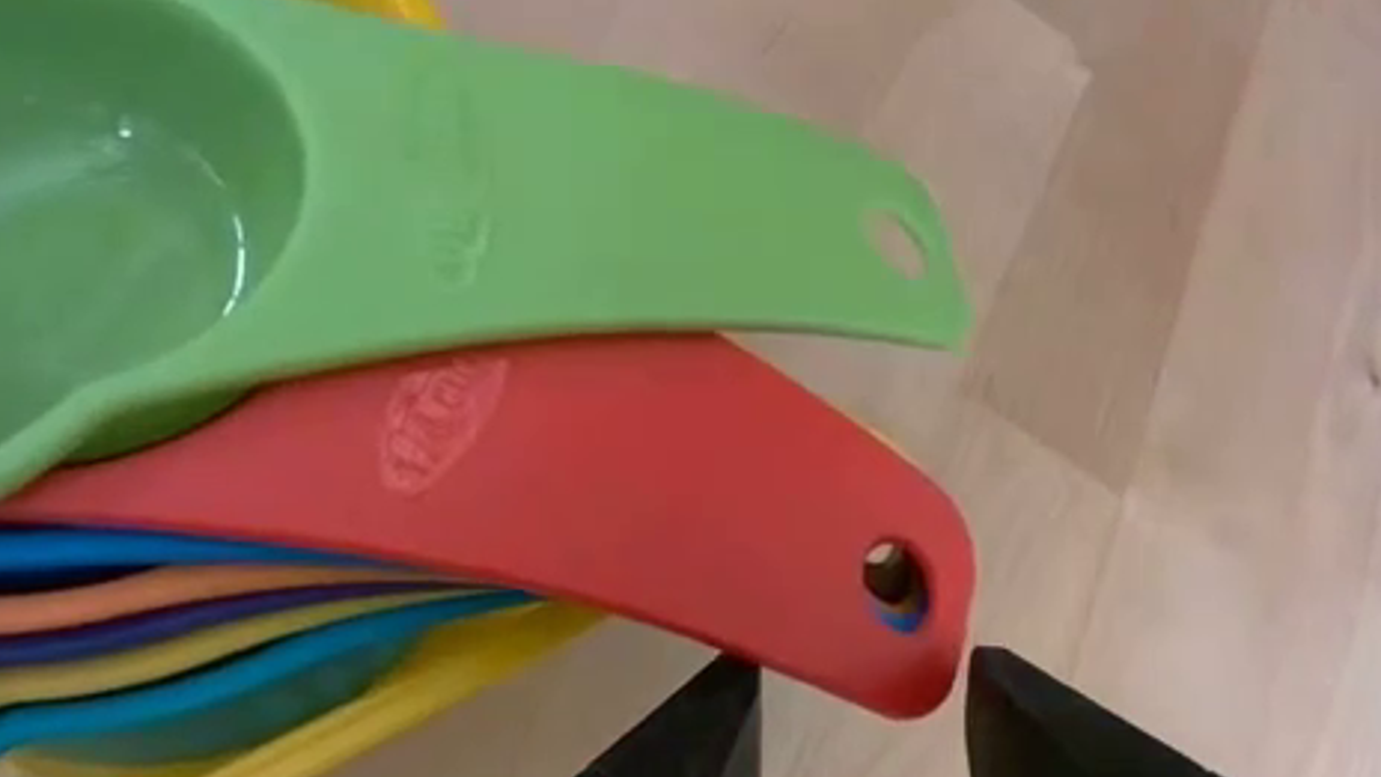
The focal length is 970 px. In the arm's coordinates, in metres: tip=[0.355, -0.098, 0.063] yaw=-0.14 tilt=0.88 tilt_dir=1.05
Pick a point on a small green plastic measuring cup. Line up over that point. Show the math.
Small green plastic measuring cup: at (188, 189)
Going straight down, the gripper lands at: (859, 685)
Offset right in the image ≈ -0.075 m
Offset up in the image ≈ 0.036 m
Image right, in the arm's axes = (cos(yaw), sin(yaw)) = (cos(-0.14), sin(-0.14)) = (0.990, -0.140)
Image up, in the arm's axes = (-sin(yaw), cos(yaw)) = (0.140, 0.990)
Move = offset right · image right + offset up · image up = -0.075 · (0.990, -0.140) + 0.036 · (0.140, 0.990) = (-0.069, 0.046) m
New position = tip + move = (0.355, -0.098) + (-0.069, 0.046) = (0.286, -0.052) m
Distance to move = √((-0.069)² + 0.046²) = 0.083 m
Lined up before the move (within 0.02 m)? 0.083 ≥ 0.02, so no
